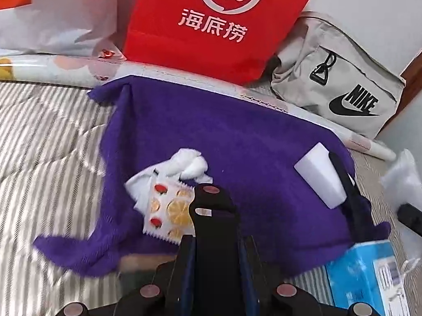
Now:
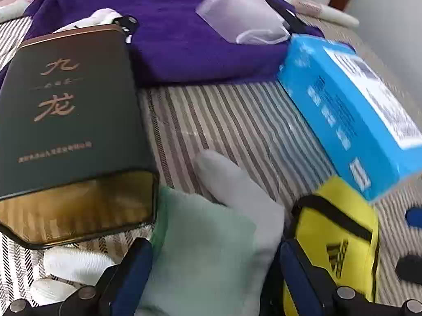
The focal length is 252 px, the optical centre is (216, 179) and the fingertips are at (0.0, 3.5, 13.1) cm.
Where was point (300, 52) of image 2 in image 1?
[355, 264]
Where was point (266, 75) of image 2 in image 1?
[322, 258]
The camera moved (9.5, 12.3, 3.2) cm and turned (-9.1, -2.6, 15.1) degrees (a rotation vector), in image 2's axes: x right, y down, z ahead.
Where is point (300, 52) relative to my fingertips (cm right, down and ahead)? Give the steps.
In image 1: (355, 264)
Lens distortion: too large to triangulate
Depth ≈ 19.4 cm
Right of the camera ≈ 7.5 cm
Down from the camera ≈ -11.2 cm
From the fingertips = (right, down, depth) − fingertips = (7.5, -11.2, 19.4) − (0.0, 3.5, 13.1) = (7.5, -14.7, 6.3) cm
Between the fingers? no
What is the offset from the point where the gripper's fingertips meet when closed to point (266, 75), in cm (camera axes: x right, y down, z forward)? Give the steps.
In image 1: (322, 258)
Lens distortion: too large to triangulate
Depth ≈ 22.8 cm
Right of the camera ≈ 4.9 cm
Down from the camera ≈ -10.2 cm
From the fingertips = (right, down, depth) − fingertips = (4.9, -10.2, 22.8) − (0.0, 3.5, 13.1) = (4.9, -13.7, 9.7) cm
Between the fingers? no
